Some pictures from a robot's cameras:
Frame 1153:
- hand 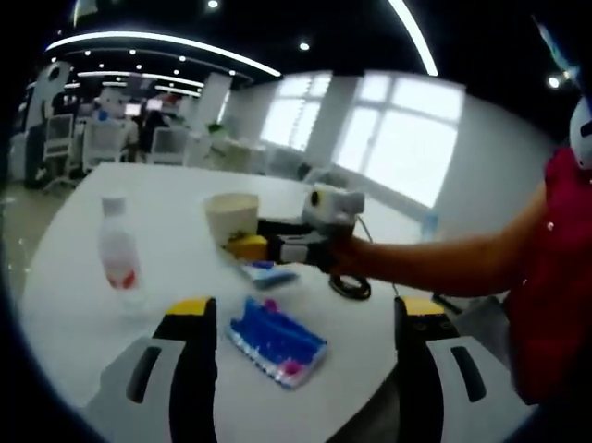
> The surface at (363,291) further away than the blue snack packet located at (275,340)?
Yep.
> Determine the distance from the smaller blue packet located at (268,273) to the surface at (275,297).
0.052 metres.
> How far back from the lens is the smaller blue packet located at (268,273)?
0.373 metres.
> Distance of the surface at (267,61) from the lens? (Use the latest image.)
3.548 metres.
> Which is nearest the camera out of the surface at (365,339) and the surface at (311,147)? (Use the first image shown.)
The surface at (365,339).
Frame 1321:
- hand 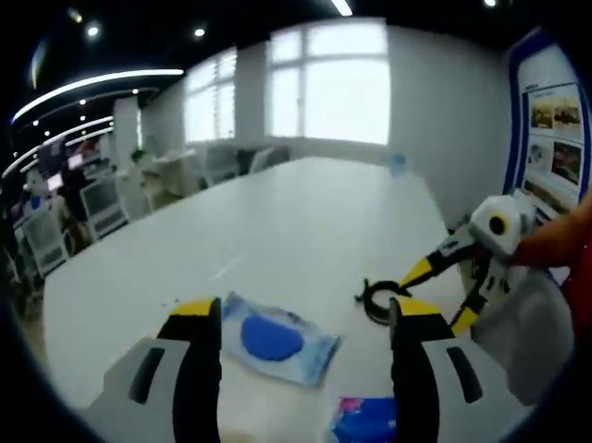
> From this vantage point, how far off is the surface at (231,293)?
0.337 metres.
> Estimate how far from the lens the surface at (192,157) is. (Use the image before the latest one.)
2.499 metres.
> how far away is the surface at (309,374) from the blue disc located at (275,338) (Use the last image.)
0.084 metres.
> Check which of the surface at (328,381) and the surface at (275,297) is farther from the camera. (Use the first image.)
The surface at (275,297).
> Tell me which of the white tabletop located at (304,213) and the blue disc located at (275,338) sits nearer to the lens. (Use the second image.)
The blue disc.
